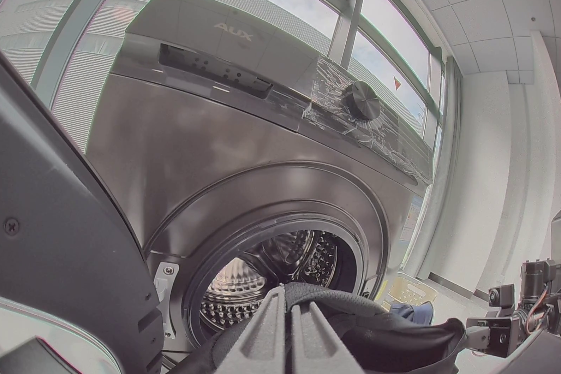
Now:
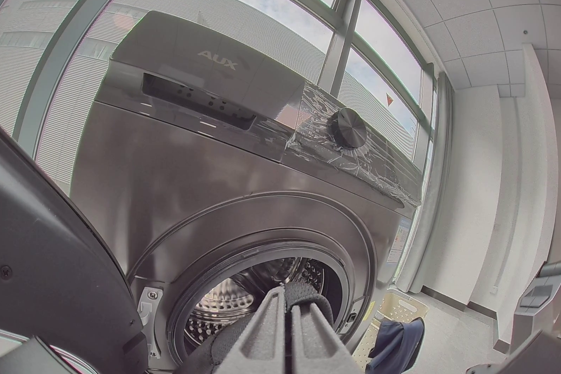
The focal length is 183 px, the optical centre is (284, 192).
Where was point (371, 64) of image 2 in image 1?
[378, 47]
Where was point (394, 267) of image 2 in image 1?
[404, 250]
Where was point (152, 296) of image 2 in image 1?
[168, 271]
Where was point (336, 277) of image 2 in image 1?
[350, 252]
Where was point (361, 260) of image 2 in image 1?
[375, 236]
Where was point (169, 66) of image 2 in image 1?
[186, 37]
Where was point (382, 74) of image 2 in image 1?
[389, 57]
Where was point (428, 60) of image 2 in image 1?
[436, 44]
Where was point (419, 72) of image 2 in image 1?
[427, 56]
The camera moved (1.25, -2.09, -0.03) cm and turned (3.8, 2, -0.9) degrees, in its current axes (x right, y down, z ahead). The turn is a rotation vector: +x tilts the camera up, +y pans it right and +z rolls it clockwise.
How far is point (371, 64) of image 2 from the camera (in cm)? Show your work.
Match in image 1: (378, 47)
Lens distortion: too large to triangulate
Depth by eye ≈ 129.8 cm
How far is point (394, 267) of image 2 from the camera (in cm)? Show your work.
Match in image 1: (404, 250)
Lens distortion: too large to triangulate
Depth by eye ≈ 37.7 cm
